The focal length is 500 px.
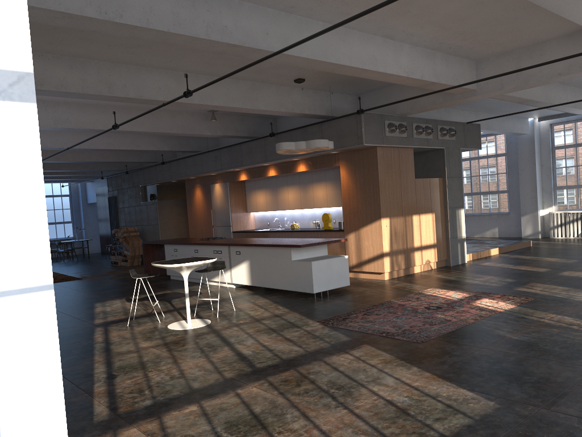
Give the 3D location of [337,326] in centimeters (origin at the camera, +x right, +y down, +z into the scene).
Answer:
(34, 128, 664)

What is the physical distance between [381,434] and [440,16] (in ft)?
17.6

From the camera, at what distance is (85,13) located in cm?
455

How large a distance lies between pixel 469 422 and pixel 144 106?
9.44m

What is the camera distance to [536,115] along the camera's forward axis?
15910mm

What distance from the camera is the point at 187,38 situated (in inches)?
210

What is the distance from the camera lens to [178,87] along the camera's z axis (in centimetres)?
828

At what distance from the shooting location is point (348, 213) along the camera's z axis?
10.8m

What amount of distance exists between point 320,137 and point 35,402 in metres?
9.32

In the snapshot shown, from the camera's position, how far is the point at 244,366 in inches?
206

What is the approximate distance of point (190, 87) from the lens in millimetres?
8428

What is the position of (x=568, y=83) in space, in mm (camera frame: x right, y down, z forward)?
(5780, -3302, 11385)

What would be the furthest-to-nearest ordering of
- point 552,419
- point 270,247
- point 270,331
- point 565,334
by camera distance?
point 270,247
point 270,331
point 565,334
point 552,419

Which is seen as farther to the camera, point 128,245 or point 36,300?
point 128,245

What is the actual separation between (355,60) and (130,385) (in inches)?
194

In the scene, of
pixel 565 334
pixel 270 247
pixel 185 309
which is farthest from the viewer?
pixel 270 247

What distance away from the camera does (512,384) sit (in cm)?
424

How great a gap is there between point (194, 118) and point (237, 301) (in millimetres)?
4913

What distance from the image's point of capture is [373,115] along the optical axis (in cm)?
987

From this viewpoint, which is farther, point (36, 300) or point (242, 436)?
point (242, 436)

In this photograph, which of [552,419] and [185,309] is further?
[185,309]

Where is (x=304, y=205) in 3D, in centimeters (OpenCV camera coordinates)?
(-20, -60, 1272)

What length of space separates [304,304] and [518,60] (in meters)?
5.39
